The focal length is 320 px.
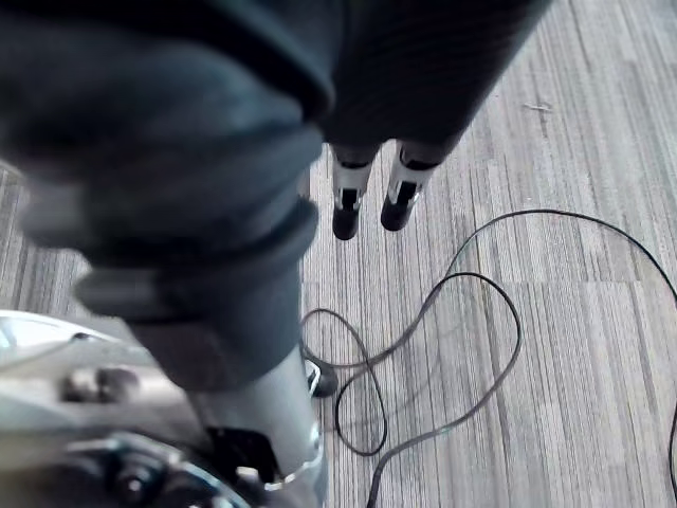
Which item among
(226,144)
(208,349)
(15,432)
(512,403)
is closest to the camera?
(226,144)

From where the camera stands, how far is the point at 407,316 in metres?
0.605

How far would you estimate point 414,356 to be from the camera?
58.7 centimetres

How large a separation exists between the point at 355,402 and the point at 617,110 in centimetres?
87.6

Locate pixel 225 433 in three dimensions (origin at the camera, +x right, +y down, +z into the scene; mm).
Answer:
(-36, 58, 110)

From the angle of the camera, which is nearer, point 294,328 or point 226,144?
point 226,144

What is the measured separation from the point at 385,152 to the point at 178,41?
682mm

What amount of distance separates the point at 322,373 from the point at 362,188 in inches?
18.74

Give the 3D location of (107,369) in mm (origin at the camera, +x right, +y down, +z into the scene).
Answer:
(-111, 52, 158)

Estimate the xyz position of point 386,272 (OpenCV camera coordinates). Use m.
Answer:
(0.112, 0.012, 0.626)

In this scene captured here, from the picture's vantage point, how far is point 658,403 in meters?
0.568

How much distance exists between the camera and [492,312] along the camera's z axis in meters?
0.608

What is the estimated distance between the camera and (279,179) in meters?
0.073

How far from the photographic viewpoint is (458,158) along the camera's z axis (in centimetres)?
68.8

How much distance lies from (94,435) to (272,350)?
0.317 ft

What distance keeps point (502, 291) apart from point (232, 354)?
64.4cm

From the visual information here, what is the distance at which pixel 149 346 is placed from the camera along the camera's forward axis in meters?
0.088

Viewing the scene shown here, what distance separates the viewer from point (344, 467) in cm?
54.1

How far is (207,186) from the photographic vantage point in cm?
6.6

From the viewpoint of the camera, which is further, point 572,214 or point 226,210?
point 572,214

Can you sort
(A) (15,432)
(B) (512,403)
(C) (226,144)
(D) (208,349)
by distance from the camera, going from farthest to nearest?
(B) (512,403) > (A) (15,432) > (D) (208,349) > (C) (226,144)

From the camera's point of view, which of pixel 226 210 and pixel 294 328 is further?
pixel 294 328

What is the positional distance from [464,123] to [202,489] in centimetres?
15.9
